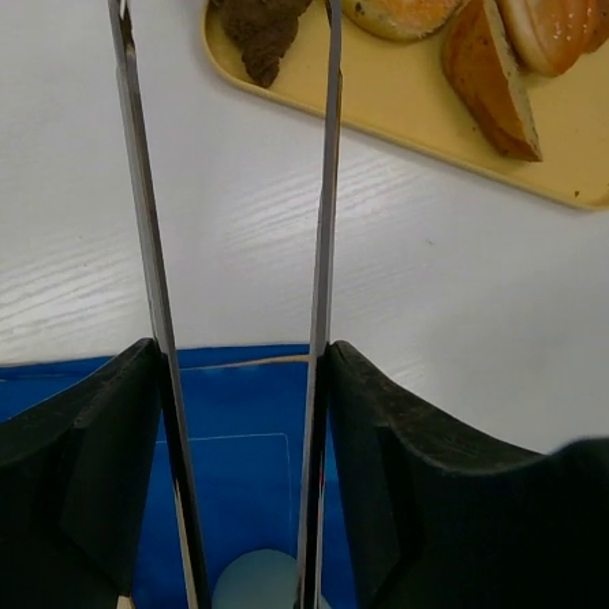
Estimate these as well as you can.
Left/right direction to push the donut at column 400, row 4 to the yellow plastic tray at column 594, row 111: right.
Which way the bun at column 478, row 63 moves to reach the yellow plastic tray at column 594, row 111, left or right in the image: right.
The vertical direction in the picture that takes the donut to the yellow plastic tray at column 594, row 111 is down.
